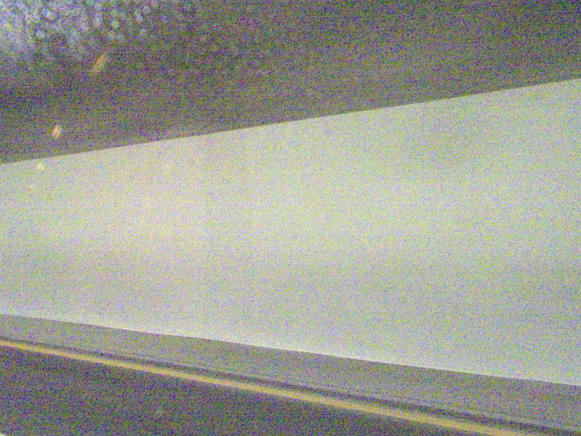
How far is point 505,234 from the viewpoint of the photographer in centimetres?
569

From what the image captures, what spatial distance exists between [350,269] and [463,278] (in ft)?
4.38

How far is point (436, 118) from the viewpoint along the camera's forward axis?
5.83 meters

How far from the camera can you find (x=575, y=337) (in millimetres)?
5223

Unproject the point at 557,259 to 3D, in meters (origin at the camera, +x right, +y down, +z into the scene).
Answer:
(2.79, 0.43, 5.47)

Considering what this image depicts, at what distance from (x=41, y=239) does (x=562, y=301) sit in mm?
8606

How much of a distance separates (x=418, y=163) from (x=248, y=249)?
2600 millimetres

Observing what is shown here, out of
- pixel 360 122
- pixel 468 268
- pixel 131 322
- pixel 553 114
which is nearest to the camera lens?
pixel 553 114

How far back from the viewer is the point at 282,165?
265 inches

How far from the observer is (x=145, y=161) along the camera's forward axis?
774 centimetres

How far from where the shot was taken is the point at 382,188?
623cm

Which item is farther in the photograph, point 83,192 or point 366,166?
point 83,192

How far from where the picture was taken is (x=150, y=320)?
24.8ft

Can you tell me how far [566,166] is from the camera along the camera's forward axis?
544 cm

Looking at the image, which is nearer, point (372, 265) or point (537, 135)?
point (537, 135)

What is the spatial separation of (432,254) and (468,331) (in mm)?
925

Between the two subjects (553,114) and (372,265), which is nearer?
(553,114)

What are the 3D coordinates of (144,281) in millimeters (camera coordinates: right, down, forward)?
(-2453, 1023, 7814)

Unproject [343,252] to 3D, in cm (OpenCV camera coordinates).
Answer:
(68, 44, 644)

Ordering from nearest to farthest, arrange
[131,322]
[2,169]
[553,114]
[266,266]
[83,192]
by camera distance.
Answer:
1. [553,114]
2. [266,266]
3. [131,322]
4. [83,192]
5. [2,169]

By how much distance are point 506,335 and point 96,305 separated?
634cm

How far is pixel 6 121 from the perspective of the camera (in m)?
8.74

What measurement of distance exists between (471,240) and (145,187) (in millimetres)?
4968
